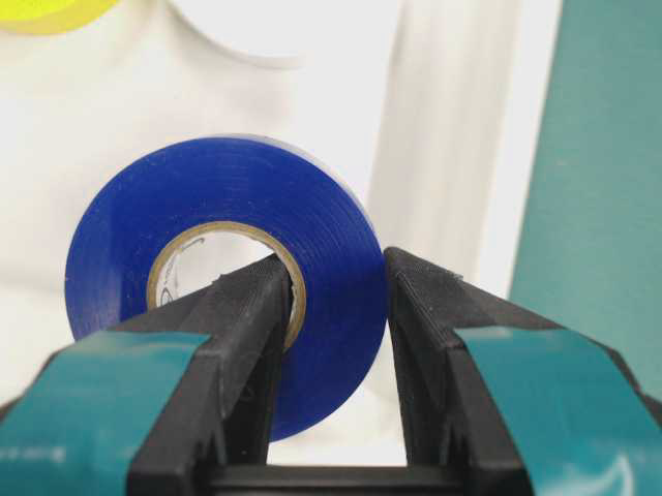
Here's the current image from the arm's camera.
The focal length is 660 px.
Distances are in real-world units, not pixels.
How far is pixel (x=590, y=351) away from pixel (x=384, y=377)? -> 14.4 centimeters
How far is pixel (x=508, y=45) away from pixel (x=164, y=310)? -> 12.2 centimeters
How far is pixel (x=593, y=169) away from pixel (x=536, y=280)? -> 4.1 centimeters
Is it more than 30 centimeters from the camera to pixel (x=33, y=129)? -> No
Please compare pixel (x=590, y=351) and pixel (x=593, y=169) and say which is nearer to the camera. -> Pixel (x=590, y=351)
